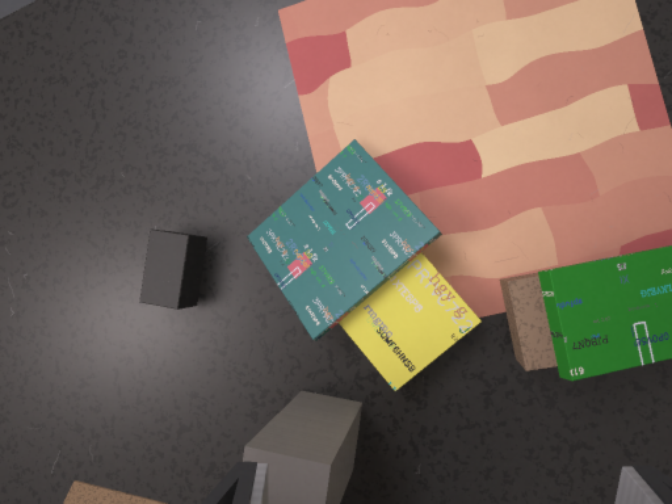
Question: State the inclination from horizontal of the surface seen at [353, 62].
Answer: 0 degrees

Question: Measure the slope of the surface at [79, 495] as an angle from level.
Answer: 36 degrees

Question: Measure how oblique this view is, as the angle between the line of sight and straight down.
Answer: 11 degrees

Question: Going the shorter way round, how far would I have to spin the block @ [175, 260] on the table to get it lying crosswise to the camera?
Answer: 81 degrees

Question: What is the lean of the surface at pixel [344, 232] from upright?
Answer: 68 degrees

